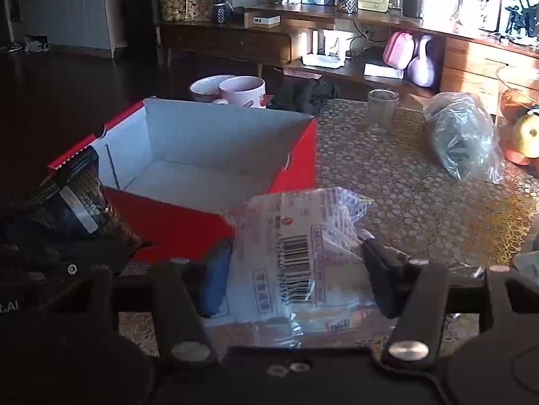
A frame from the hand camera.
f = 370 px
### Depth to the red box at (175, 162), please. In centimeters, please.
It's roughly 57.3 centimeters from the lens.

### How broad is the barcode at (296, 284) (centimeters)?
About 1.1 centimeters across.

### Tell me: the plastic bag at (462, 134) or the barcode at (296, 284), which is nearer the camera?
The nearer one is the barcode.

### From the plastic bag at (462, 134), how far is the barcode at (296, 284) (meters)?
My estimate is 0.478 meters.

